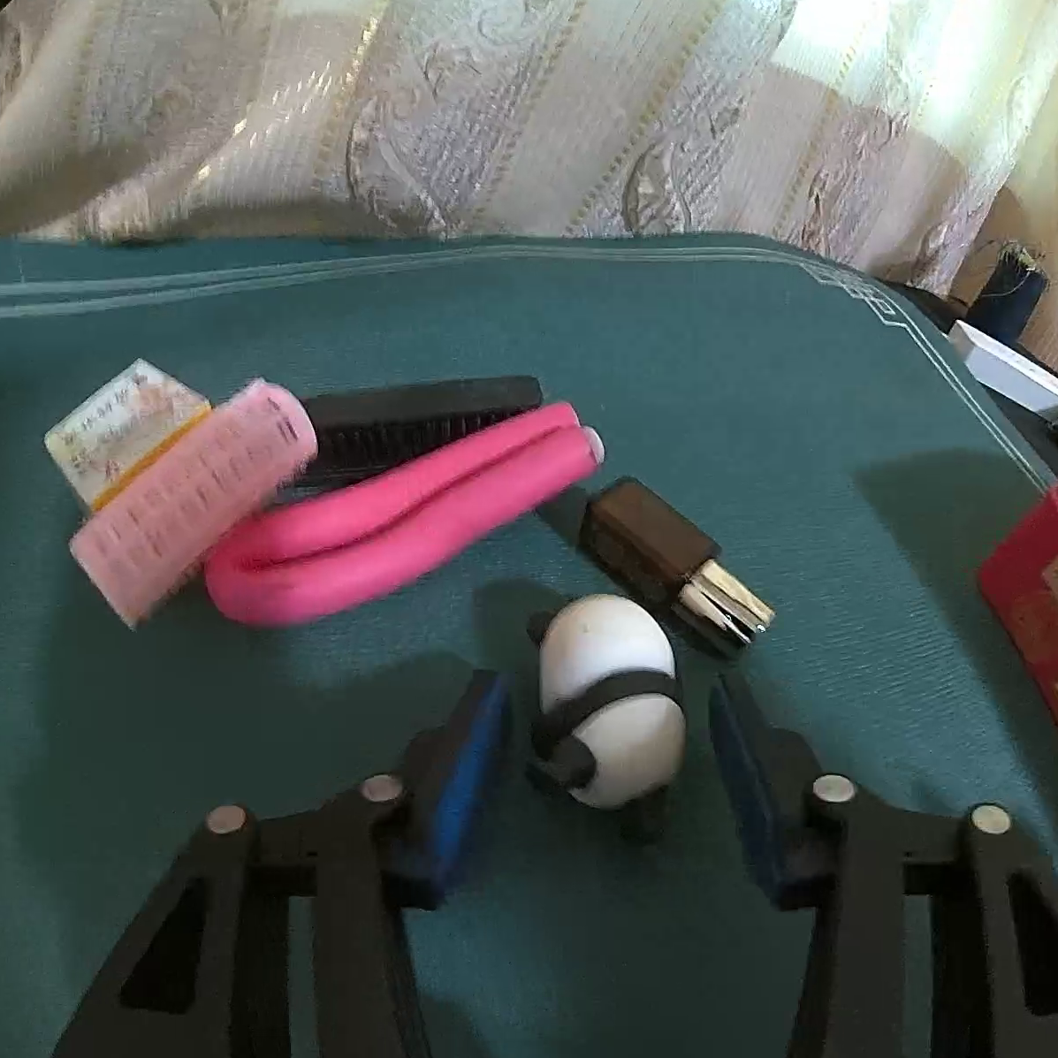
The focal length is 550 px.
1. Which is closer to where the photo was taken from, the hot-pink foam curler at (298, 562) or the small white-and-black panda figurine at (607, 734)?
The small white-and-black panda figurine
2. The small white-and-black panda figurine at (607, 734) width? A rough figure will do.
3 centimeters
